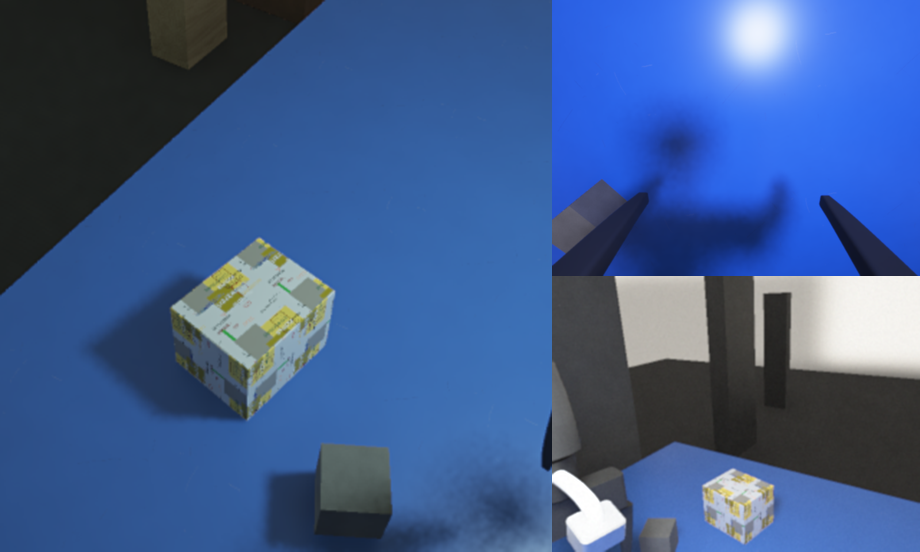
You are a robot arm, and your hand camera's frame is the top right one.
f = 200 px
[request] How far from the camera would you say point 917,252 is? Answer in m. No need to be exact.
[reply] Depth: 0.26 m.
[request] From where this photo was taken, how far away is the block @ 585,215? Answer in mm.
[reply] The camera is 181 mm from the block @ 585,215.
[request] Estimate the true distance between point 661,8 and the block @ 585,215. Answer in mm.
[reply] Roughly 195 mm in a straight line.
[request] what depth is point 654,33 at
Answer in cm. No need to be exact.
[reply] Roughly 17 cm from the viewpoint.
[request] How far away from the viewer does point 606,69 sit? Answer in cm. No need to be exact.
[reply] Looks like 18 cm.
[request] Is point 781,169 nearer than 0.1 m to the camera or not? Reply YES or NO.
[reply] NO
